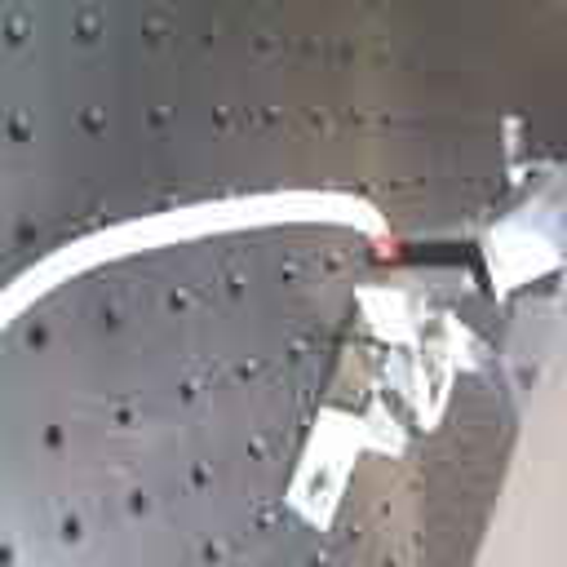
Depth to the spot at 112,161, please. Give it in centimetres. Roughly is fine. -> Close to 15cm.
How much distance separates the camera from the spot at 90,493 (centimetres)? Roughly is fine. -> The camera is 14cm from the spot at 90,493.
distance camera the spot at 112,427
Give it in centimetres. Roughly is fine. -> About 15cm from the camera.
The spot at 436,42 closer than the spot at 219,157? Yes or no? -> no
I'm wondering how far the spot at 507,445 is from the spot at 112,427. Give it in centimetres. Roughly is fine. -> About 28cm apart.
